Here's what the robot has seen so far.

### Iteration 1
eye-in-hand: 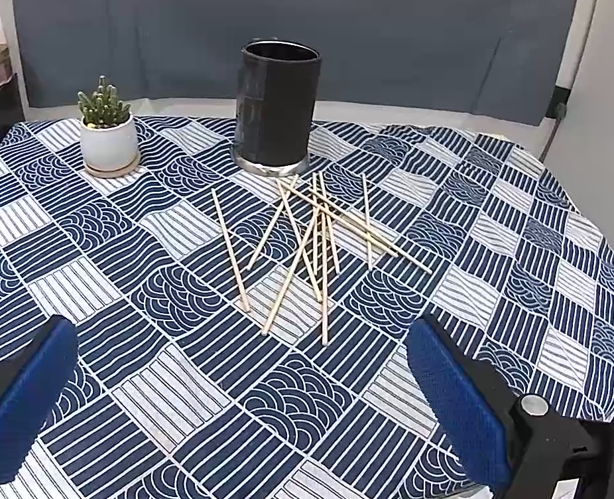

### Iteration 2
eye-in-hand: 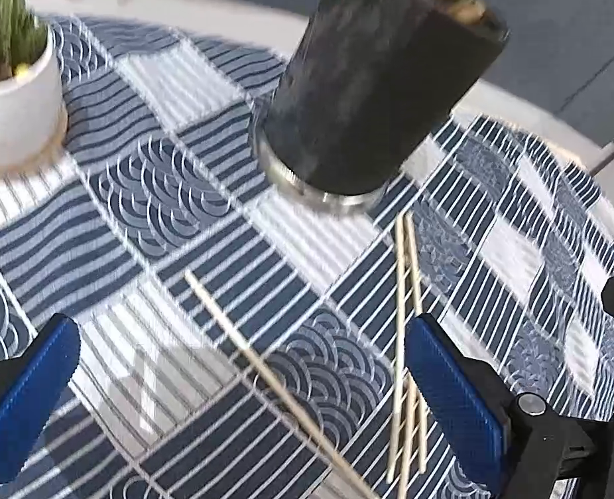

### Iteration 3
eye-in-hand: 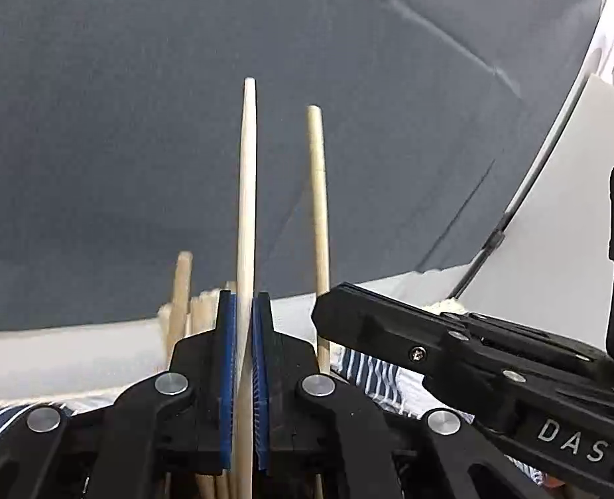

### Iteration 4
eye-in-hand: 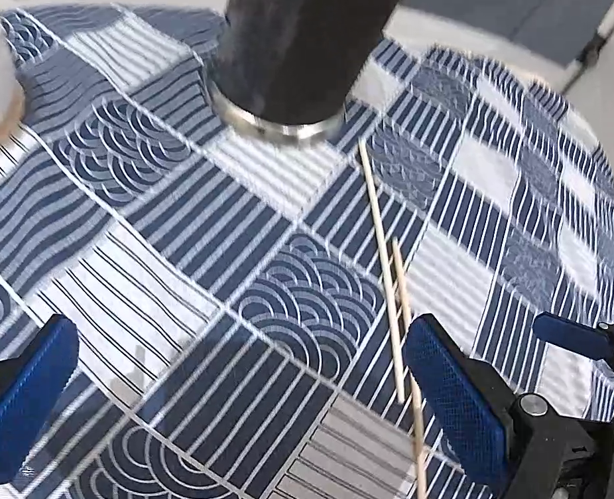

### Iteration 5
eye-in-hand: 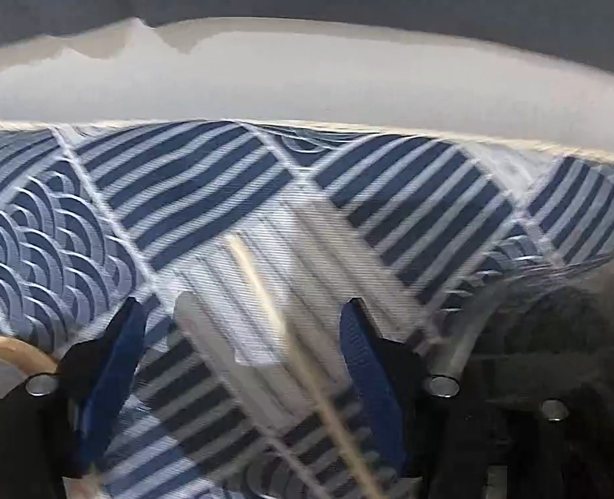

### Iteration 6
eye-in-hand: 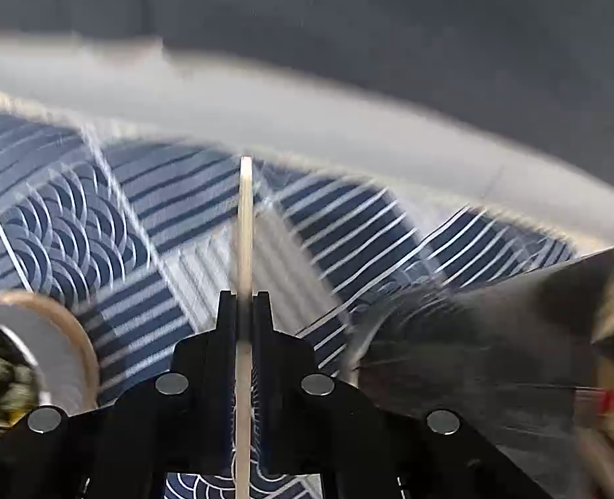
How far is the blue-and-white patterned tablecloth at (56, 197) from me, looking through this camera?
8.1 in
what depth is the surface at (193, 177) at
9.2 in
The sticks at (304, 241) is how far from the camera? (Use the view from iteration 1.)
18.0 in
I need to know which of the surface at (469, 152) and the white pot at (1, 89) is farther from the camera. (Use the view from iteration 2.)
the surface at (469, 152)
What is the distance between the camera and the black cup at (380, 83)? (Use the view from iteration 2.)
7.9 in
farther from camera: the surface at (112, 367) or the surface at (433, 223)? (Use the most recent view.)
the surface at (433, 223)
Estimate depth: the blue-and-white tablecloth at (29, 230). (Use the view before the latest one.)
5.9 in
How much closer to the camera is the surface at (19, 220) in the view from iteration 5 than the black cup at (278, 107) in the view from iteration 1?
13.5 in
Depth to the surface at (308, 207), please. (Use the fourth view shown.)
10.4 in
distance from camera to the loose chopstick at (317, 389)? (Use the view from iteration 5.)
6.0 in
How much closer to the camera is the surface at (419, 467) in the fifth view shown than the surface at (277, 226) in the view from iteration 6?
7.0 in
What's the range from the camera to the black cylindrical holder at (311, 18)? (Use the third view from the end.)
7.9 in
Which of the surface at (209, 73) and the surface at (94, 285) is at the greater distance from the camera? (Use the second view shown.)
the surface at (209, 73)
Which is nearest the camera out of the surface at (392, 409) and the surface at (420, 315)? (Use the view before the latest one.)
the surface at (392, 409)
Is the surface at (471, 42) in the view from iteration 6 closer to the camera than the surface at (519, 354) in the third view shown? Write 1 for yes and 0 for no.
0
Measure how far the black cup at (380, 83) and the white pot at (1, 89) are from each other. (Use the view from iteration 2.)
7.6 in
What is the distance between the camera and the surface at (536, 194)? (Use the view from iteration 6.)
13.6 in
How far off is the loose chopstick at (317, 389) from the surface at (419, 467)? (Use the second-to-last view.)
3.3 in
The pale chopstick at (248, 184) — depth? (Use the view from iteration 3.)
5.3 in
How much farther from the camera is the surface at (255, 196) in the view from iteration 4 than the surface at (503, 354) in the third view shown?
5.6 in
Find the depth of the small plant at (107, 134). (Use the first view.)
17.6 in
